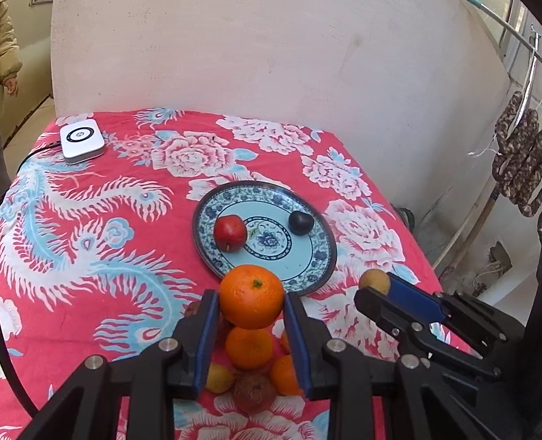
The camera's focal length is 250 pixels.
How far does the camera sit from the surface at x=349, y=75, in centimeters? 42.4 cm
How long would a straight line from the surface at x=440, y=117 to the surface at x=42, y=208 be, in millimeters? 900 mm
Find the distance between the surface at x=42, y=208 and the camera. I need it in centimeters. 17.8 cm
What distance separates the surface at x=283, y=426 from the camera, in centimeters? 13.6 cm
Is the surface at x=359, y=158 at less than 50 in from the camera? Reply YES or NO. YES
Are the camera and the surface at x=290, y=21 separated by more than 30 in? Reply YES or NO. NO
